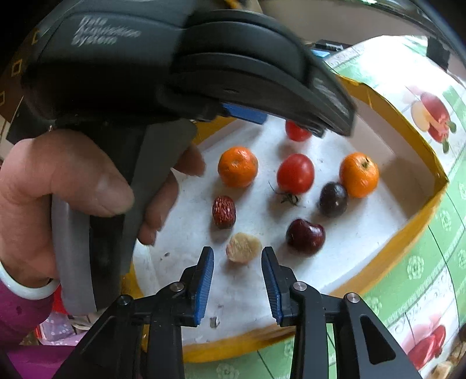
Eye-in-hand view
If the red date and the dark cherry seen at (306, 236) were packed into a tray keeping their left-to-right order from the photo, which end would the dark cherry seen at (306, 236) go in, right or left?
right
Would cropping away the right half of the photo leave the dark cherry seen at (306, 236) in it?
no
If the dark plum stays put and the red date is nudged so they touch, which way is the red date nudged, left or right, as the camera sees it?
right
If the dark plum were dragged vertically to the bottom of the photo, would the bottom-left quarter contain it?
no
